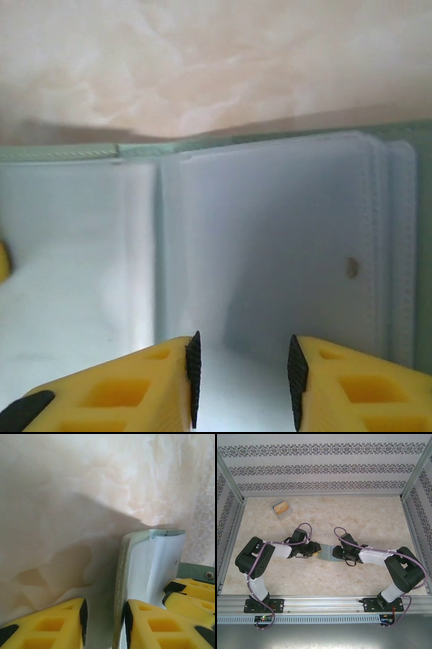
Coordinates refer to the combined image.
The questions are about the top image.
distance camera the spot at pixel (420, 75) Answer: 8.2 cm
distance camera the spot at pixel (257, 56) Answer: 10.3 cm
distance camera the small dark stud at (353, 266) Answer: 8.4 cm
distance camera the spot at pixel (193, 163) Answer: 10.6 cm
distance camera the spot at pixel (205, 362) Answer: 10.5 cm
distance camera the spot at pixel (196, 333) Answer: 10.1 cm
